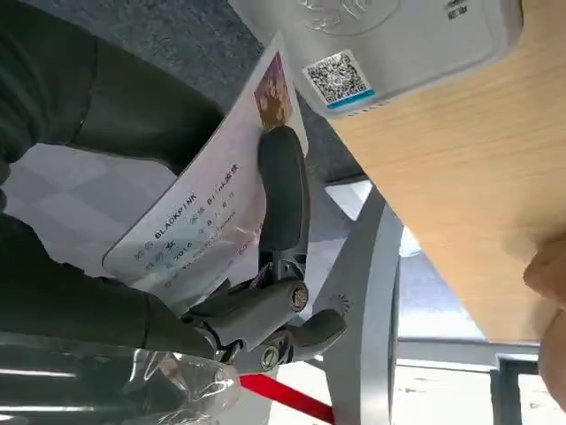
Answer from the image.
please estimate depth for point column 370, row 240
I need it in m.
1.211 m
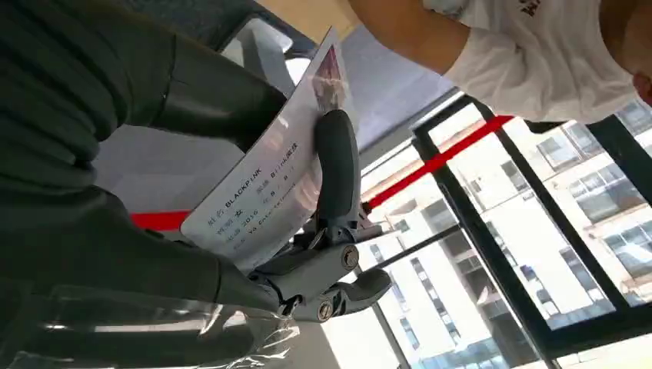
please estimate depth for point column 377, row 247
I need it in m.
3.061 m
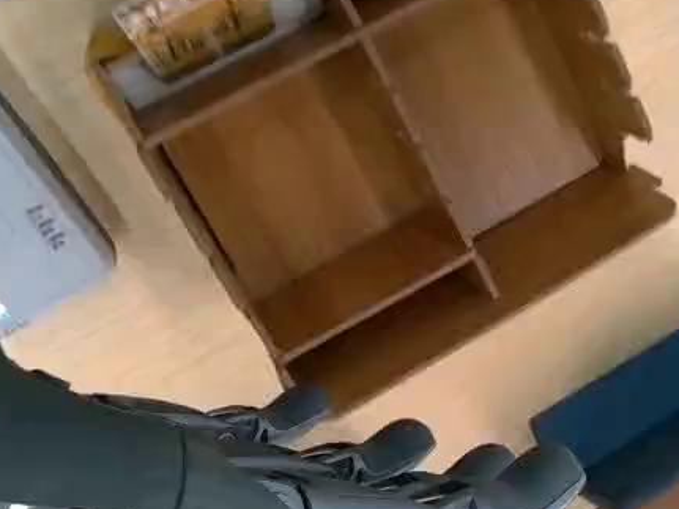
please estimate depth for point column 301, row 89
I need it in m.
0.336 m
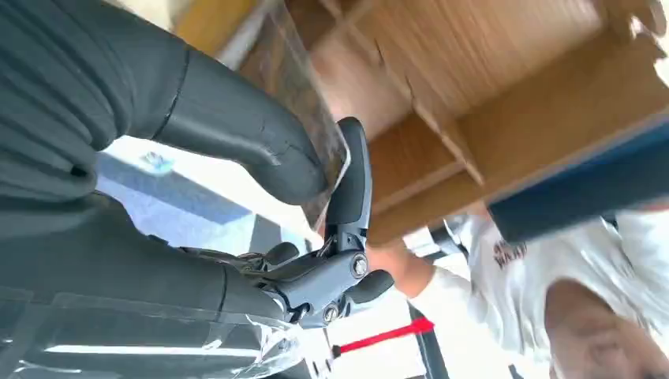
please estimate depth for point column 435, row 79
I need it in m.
0.236 m
